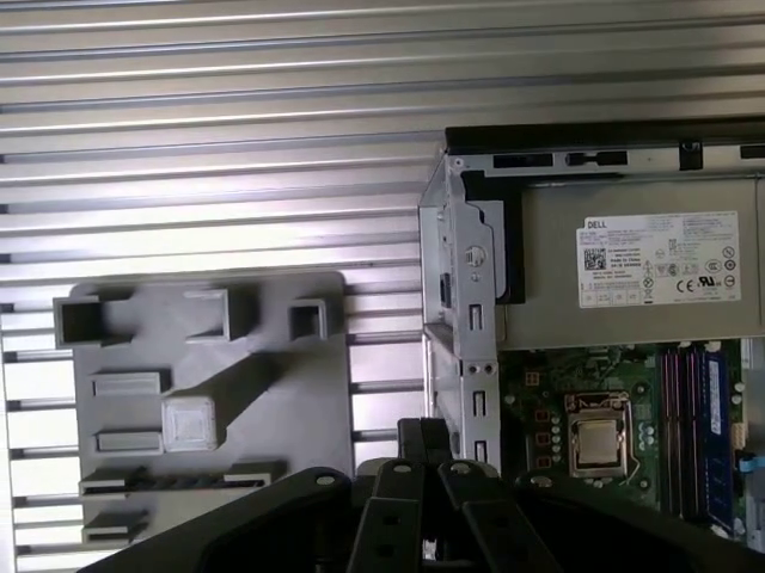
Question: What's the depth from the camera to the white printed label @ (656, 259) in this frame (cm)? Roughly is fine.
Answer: roughly 22 cm

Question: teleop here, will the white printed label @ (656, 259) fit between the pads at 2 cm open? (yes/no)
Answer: no

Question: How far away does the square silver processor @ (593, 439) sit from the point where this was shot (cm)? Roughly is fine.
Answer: roughly 36 cm

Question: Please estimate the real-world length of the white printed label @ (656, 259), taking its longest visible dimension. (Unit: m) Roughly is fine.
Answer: roughly 0.08 m

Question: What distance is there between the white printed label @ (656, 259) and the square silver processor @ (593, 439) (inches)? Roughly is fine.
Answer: roughly 8 in

